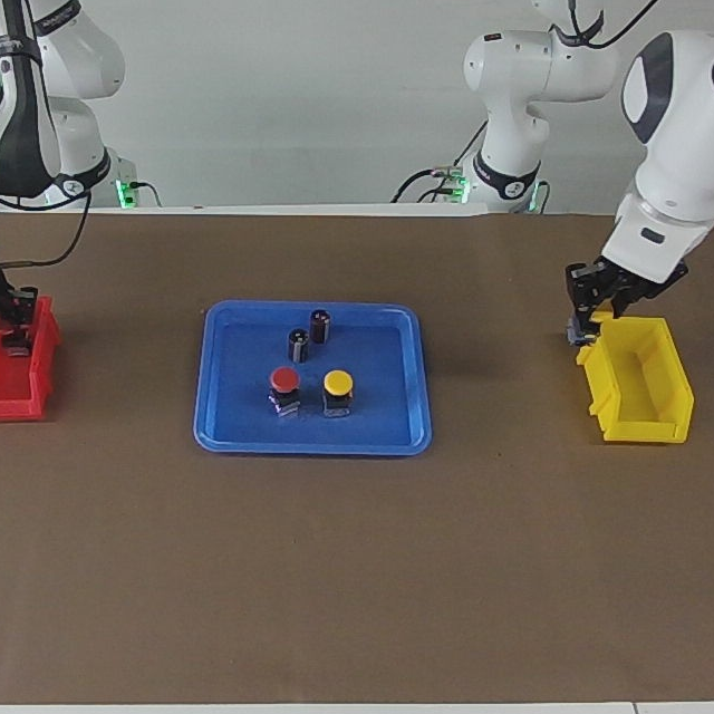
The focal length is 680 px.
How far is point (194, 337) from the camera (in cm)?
107.2
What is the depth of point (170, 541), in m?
0.888
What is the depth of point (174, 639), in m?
0.821
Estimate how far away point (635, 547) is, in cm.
89.3
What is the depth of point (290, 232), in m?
1.216
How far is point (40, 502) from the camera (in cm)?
91.8
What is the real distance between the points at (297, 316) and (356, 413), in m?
0.193
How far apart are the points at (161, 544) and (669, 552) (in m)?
0.660
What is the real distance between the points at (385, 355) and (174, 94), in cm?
104.4
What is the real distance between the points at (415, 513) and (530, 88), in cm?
73.1
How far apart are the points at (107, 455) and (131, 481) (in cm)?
5.5
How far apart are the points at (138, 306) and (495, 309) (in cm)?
58.3
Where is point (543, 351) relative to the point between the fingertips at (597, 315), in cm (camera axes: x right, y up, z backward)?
1.1, -4.8, -21.1
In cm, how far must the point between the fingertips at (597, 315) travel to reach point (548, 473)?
23.7
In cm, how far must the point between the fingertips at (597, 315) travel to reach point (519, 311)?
25.6
